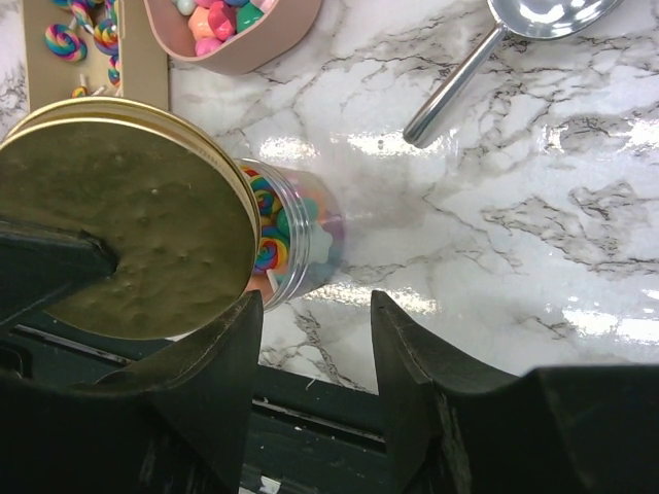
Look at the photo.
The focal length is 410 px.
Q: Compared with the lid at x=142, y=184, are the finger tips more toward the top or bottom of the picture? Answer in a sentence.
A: The finger tips are closer to the bottom edge than the lid at x=142, y=184.
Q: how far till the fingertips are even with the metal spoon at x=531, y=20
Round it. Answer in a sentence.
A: The axial distance from the jaws to the metal spoon at x=531, y=20 is 11 cm.
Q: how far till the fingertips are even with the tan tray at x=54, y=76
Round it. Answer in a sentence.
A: The axial distance from the jaws to the tan tray at x=54, y=76 is 22 cm.
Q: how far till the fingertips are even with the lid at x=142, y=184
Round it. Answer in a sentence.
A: The axial distance from the jaws to the lid at x=142, y=184 is 1 cm.
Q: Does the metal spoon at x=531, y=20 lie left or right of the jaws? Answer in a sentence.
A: To grasp the metal spoon at x=531, y=20, the jaws have to slide right.
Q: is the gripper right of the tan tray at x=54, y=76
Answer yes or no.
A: yes
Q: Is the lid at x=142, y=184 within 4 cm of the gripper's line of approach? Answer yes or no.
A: no
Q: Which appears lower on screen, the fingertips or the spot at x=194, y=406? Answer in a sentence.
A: In the picture, the spot at x=194, y=406 appears lower than the fingertips.
